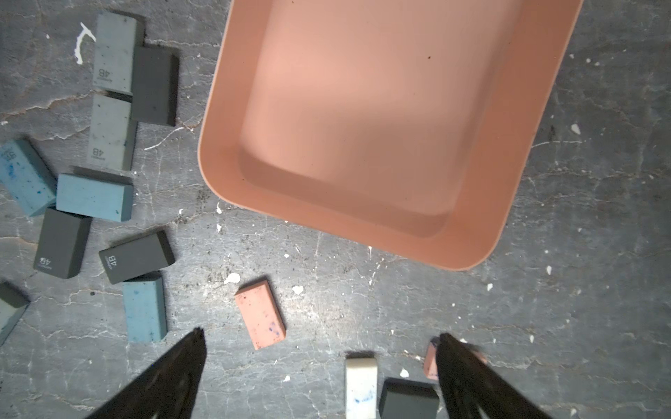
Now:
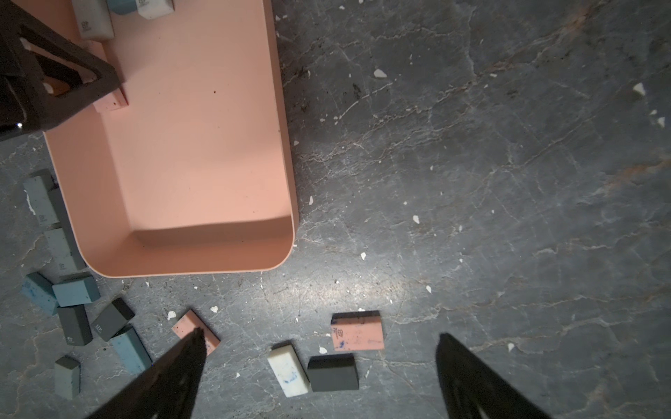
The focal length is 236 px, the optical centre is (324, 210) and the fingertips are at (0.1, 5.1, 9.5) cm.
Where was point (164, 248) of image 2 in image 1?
[271, 193]
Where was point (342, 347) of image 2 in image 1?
[437, 376]
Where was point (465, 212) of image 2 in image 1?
[588, 279]
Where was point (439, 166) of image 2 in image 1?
[585, 231]
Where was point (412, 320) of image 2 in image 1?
[504, 365]
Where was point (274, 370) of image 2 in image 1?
[349, 383]
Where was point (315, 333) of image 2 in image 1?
[404, 353]
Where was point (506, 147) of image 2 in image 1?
[637, 238]
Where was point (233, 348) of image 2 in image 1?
[298, 344]
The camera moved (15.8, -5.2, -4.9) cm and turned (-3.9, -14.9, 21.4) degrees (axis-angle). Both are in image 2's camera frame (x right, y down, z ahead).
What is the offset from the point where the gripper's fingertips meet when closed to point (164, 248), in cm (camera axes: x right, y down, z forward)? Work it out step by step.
Match in image 1: (271, 193)
Lens distortion: small
With the camera's turn undone = (271, 193) rotated by (3.9, 14.9, -21.4) degrees = (326, 187)
Parallax in x = 326 - 164 = 162 px
Pixels from centre = 326 - 324 = 2 px
Depth = (focal length × move right - pixels from centre × move ahead) / parallax = (236 × 15.8 - 2 × (-4.9)) / 162 = (3728.8 - (-9.8)) / 162 = 3738.6 / 162 = 23.1 cm
Right of the camera ≈ -15.7 cm
Down from the camera ≈ 3.5 cm
From the fingertips = (right, down, depth) - fingertips = (-15.7, 3.5, 23.1) - (0.1, 5.1, 9.5) = (-15.8, -1.6, 13.6) cm
Between the fingers? no
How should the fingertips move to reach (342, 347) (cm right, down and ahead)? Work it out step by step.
Match in image 1: (437, 376)
Lens distortion: small
With the camera's turn undone = (437, 376) rotated by (3.9, 14.9, -21.4) degrees = (581, 313)
Parallax in x = 581 - 342 = 239 px
Pixels from centre = 581 - 324 = 257 px
Depth = (focal length × move right - pixels from centre × move ahead) / parallax = (236 × 15.8 - 257 × (-4.9)) / 239 = (3728.8 - (-1259.3)) / 239 = 4988.1 / 239 = 20.9 cm
Right of the camera ≈ 1.7 cm
Down from the camera ≈ 11.4 cm
From the fingertips = (right, down, depth) - fingertips = (1.7, 11.4, 20.9) - (0.1, 5.1, 9.5) = (1.6, 6.3, 11.4) cm
Between the fingers? no
